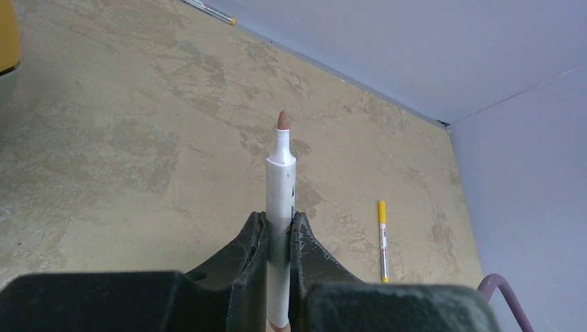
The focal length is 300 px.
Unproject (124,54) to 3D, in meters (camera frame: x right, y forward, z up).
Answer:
(-0.213, 0.363, 0.141)

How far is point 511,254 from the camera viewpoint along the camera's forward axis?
2.254 ft

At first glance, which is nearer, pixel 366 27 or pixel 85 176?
pixel 85 176

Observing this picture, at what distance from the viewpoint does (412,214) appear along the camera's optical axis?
60.6cm

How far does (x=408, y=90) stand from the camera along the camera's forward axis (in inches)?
28.40

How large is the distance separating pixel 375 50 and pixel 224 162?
395 millimetres

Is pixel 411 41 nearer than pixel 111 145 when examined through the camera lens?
No

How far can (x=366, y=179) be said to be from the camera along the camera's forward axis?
0.557m

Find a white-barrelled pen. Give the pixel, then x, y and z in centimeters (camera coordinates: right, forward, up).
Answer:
[281, 173], at (-0.6, 11.8, -0.2)

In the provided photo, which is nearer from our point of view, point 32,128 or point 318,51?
point 32,128

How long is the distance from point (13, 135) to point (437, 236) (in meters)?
0.693

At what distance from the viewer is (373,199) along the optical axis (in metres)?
0.549

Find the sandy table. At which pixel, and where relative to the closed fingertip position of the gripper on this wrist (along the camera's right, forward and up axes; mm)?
(124, 138), offset (-186, 183, 58)

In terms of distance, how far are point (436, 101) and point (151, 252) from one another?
2.415 ft

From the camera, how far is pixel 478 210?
0.763 meters

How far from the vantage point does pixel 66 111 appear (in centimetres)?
30.7

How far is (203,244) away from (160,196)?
0.240 feet

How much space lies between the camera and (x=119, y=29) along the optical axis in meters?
0.369

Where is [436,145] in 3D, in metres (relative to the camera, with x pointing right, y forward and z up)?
(0.358, 0.766, 0.061)
